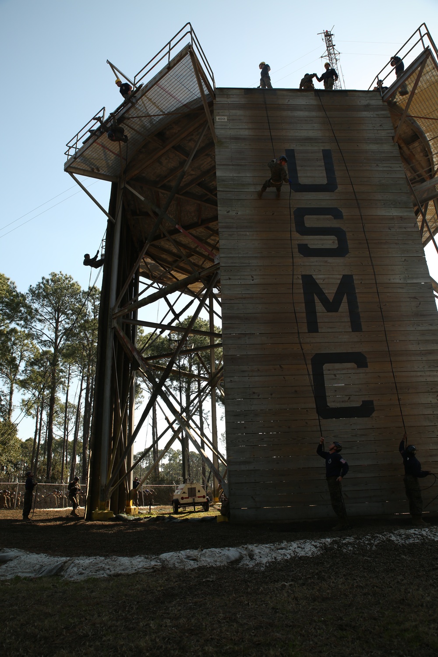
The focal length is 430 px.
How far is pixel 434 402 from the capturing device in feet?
34.3

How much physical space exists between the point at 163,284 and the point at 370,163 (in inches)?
503

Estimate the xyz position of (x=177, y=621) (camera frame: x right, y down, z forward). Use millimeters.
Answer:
(-370, 2618, 3818)

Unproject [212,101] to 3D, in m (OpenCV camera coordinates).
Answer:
(-0.20, -7.11, 13.38)

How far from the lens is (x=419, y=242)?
11.9m

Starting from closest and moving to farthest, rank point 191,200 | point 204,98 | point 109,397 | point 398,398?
point 398,398, point 204,98, point 109,397, point 191,200

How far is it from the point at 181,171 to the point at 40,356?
2750 cm

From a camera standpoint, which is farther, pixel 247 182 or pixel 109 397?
pixel 109 397

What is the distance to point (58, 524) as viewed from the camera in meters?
12.4

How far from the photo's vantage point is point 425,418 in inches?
407

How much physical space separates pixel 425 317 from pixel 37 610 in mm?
10540

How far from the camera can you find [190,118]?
578 inches

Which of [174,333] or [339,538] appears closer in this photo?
[339,538]

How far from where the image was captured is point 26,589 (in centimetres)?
486

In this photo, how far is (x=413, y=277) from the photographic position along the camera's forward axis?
11.6m

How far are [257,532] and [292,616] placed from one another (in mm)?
4664

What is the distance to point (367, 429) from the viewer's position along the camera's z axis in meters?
10.1

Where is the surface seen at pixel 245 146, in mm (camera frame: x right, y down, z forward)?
(782, -5357, 12617)

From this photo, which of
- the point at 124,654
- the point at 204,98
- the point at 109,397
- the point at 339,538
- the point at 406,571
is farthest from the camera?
the point at 109,397

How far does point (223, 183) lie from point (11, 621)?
1084cm

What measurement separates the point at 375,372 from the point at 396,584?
656cm

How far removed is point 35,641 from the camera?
3506 millimetres

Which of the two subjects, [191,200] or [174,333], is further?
[174,333]
